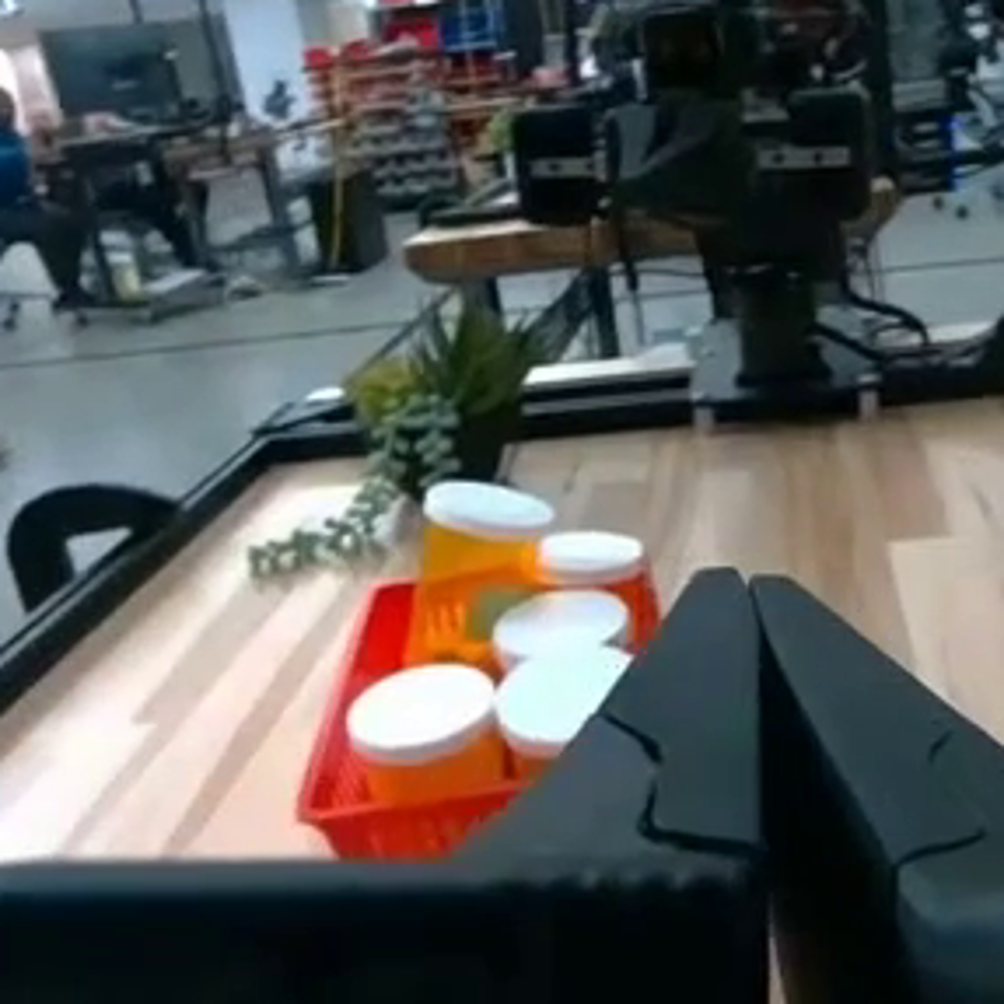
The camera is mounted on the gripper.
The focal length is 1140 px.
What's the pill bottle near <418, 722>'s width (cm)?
Maybe 4.0 cm.
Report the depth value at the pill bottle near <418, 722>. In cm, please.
Depth: 33.2 cm.
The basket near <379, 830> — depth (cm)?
31.8 cm from the camera.
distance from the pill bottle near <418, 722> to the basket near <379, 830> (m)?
Estimated: 0.032 m.
